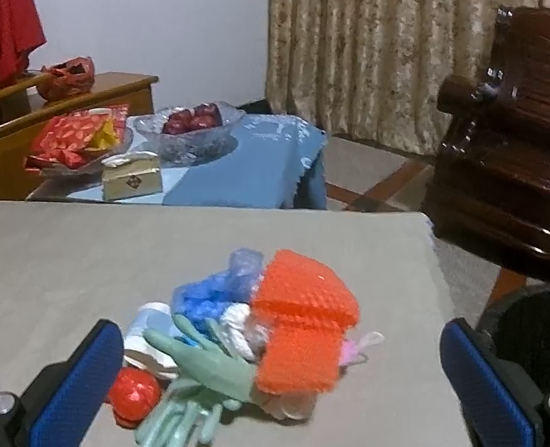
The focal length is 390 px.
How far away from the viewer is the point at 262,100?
2.75 metres

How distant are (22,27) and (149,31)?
2.968ft

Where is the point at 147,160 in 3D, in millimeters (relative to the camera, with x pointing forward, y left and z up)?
(716, 248, 121)

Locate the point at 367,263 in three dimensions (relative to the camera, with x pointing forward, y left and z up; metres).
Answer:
(0.538, -0.132, -0.057)

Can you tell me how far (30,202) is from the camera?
71.9cm

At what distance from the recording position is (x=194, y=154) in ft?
2.81

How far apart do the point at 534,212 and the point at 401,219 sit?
33.26 inches

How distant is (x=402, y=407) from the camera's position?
334mm

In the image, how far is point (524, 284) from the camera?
118.4 centimetres

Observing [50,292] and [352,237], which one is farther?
[352,237]

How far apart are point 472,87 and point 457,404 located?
3.890ft

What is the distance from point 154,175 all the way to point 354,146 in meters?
1.84

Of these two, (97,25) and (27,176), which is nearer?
(27,176)

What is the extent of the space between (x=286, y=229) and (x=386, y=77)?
6.217ft

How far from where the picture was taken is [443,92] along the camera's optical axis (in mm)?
1221

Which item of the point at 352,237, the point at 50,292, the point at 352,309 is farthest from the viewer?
the point at 352,237

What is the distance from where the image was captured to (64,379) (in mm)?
76

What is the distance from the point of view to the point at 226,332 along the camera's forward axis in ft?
1.29

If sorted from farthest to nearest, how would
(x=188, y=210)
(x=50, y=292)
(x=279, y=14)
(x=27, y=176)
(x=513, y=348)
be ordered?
(x=279, y=14)
(x=27, y=176)
(x=188, y=210)
(x=50, y=292)
(x=513, y=348)

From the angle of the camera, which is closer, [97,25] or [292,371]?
[292,371]

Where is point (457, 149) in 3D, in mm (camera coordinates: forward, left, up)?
(1271, -661, 267)

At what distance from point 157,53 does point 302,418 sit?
2.07 meters

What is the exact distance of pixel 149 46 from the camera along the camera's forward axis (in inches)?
73.67
